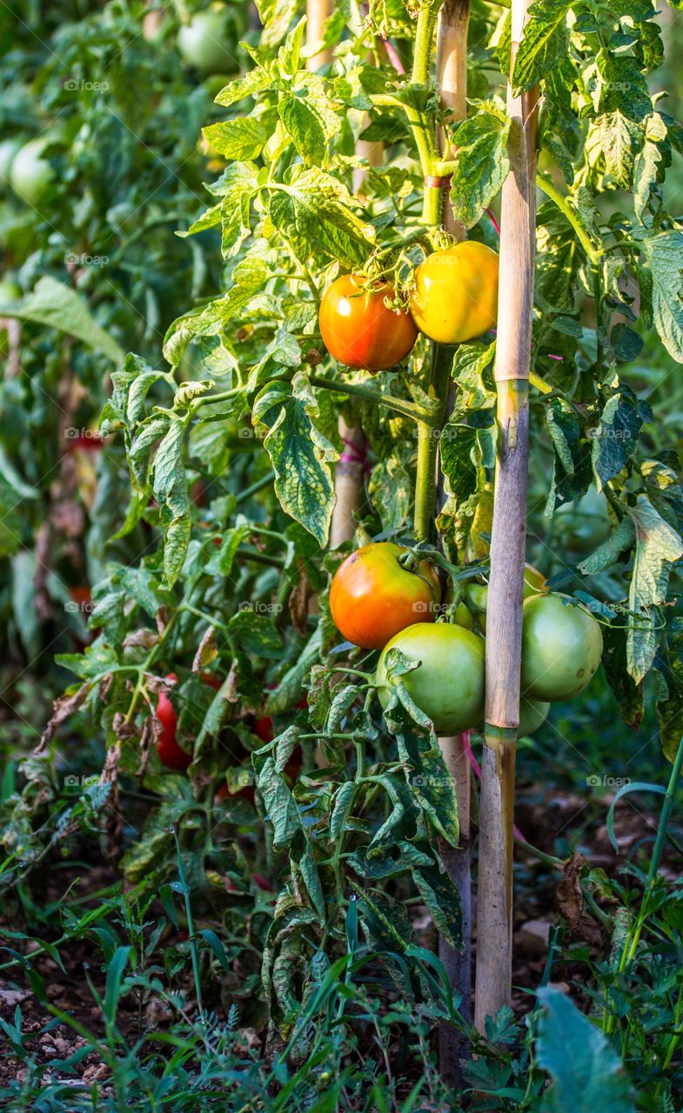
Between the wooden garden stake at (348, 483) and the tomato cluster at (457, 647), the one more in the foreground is the tomato cluster.
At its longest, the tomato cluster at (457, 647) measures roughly 168 mm.
